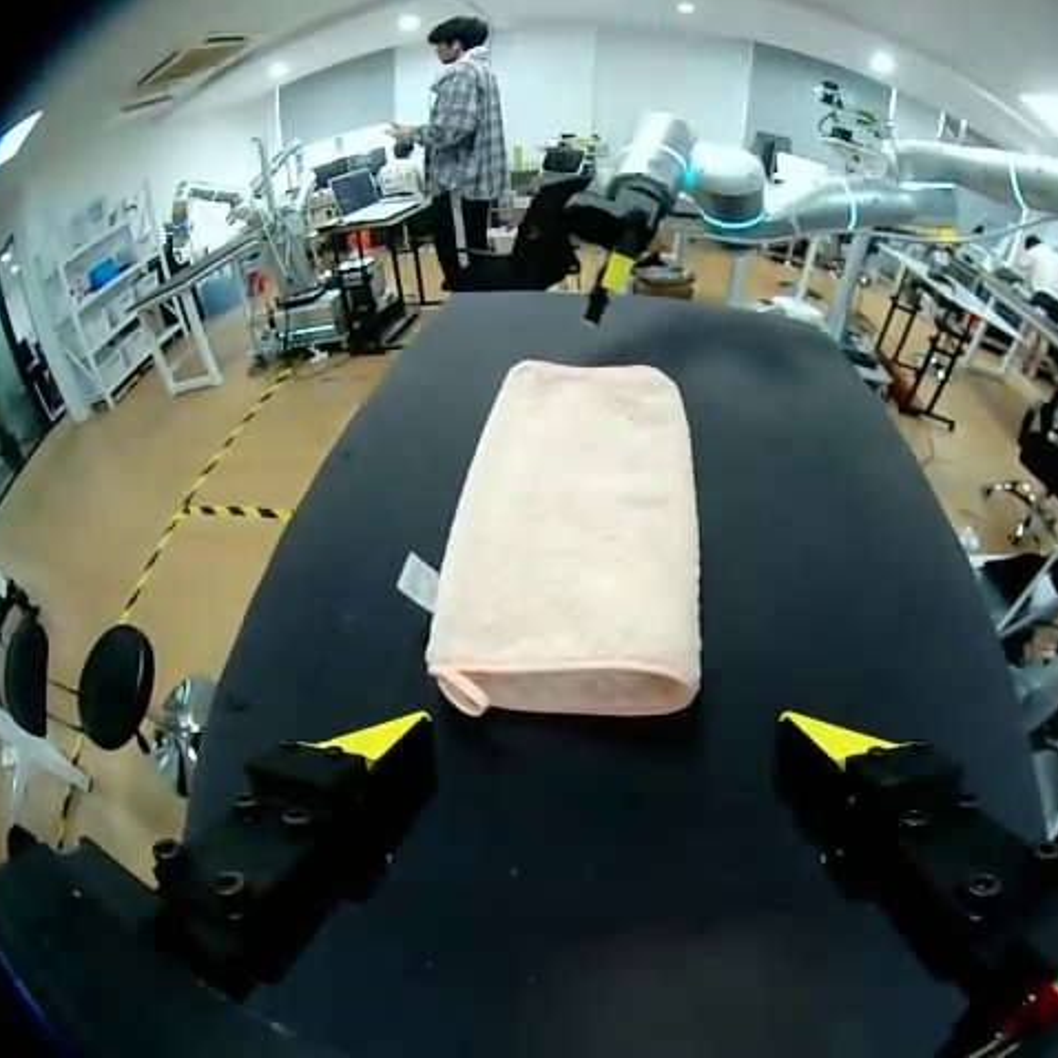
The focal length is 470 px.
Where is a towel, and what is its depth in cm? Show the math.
Location: (569, 538)
Edges: (448, 538), (698, 538)
Size in pixels = 698 − 448 = 250 px
Actual size ≈ 17.5 cm
Distance = focal length × actual size / size in pixels = 470 × 17.5 / 250 = 32.9 cm
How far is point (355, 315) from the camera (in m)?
1.894
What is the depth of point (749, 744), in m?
0.270
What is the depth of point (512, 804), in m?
0.241
